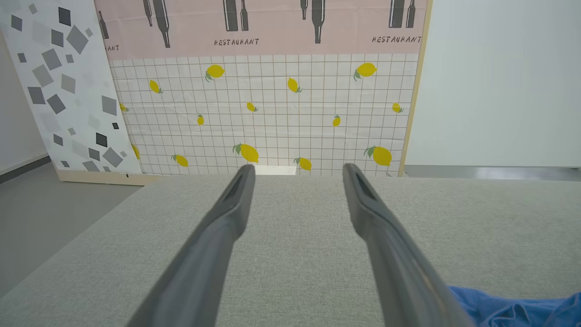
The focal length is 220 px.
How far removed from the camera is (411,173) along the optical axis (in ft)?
3.881

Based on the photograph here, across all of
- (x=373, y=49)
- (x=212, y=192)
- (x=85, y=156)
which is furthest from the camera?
(x=85, y=156)

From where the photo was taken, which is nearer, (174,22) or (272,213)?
(272,213)

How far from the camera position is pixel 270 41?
841 mm

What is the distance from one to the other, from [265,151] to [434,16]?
91.3 centimetres

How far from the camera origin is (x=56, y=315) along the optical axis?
0.221 m

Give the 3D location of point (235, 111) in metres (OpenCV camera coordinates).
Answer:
(-0.230, -0.195, 0.965)

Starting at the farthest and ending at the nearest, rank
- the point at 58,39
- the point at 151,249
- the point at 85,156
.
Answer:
the point at 85,156 → the point at 58,39 → the point at 151,249

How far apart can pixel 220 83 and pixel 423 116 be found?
0.948 metres

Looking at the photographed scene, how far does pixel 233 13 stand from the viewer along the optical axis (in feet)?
2.674

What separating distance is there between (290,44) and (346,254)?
2.570 feet

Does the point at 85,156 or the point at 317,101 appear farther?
the point at 85,156

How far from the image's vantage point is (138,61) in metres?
0.920

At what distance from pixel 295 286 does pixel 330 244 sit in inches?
3.07

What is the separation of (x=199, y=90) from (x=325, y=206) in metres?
0.803

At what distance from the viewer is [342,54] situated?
0.836 metres

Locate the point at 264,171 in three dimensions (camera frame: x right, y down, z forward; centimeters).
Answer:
(-10.8, 7.3, 102.0)

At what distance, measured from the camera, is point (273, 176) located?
1.649ft

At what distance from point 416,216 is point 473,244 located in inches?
3.07

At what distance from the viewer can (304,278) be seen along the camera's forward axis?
25.5 centimetres

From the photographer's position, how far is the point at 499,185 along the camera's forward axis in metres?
0.441

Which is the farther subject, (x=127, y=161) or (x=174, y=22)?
(x=127, y=161)

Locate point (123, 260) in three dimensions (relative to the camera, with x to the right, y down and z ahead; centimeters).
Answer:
(-22.3, 14.2, 29.3)
